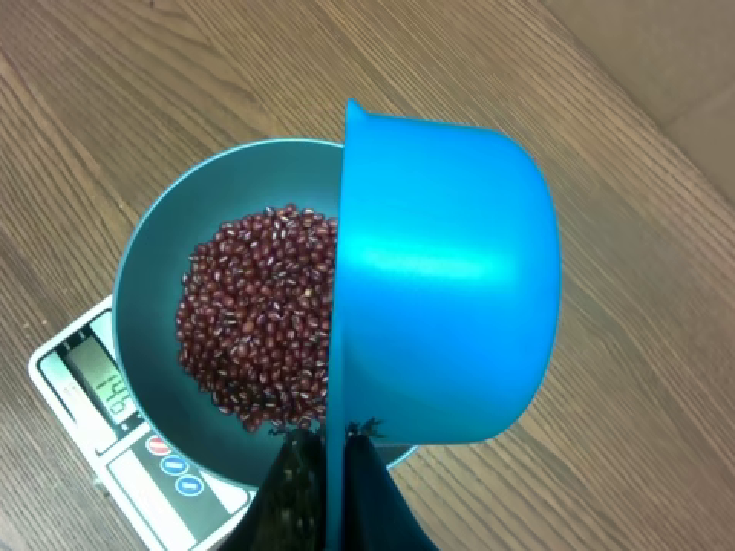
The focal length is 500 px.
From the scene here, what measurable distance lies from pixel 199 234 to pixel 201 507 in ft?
0.51

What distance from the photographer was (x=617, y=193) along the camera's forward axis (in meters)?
0.40

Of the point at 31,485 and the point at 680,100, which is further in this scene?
the point at 680,100

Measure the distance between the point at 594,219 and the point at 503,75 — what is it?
5.33 inches

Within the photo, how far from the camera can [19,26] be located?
0.34m

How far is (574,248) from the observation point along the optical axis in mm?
378

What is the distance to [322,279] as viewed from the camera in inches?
10.96

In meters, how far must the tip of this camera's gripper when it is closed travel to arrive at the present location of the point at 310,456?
0.02

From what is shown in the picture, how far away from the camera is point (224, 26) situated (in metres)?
0.37

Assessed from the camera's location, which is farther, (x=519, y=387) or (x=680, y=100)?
(x=680, y=100)

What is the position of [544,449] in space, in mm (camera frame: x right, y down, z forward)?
(118, 116, 339)

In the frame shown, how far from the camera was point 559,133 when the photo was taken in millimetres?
400

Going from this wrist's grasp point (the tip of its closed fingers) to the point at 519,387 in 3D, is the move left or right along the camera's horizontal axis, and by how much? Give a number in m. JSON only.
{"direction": "right", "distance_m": 0.036}

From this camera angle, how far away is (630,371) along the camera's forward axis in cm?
36.4

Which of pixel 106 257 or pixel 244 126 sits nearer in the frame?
pixel 106 257

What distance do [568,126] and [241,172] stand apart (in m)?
0.28

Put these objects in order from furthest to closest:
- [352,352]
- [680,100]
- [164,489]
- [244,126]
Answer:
[680,100] → [244,126] → [164,489] → [352,352]

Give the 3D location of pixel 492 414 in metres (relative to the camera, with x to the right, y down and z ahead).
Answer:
(0.026, 0.029, 0.104)

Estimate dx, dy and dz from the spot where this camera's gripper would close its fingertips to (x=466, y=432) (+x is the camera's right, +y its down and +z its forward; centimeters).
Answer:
(2.6, -0.1, 1.3)

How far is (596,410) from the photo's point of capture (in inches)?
13.85

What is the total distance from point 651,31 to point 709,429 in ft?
0.97

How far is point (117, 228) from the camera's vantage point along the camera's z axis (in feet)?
1.05

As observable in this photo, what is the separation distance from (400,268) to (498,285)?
20 millimetres

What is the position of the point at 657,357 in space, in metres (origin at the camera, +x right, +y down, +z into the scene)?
(0.210, 0.059, 0.370)

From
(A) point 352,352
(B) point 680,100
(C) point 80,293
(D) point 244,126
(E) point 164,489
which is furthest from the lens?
(B) point 680,100

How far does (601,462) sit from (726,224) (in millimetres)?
220

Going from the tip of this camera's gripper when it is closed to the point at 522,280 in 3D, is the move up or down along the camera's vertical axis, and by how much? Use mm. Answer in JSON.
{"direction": "up", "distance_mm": 33}
